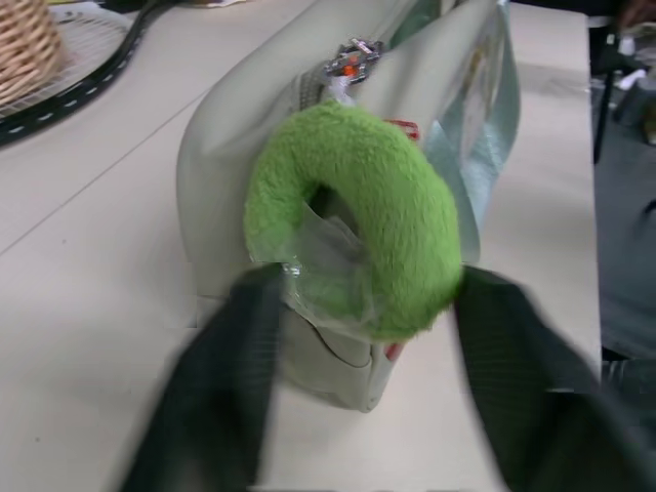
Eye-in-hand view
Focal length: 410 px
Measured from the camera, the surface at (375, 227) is 4 inches away.
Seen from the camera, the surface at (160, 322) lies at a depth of 9 inches.
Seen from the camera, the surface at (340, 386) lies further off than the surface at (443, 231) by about 4 inches.
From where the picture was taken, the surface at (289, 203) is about 4 inches away.
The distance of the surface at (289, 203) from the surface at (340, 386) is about 4 inches.
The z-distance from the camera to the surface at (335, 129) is 4 inches.
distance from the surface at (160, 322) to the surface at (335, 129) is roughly 7 inches
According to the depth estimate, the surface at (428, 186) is 3 inches from the camera.
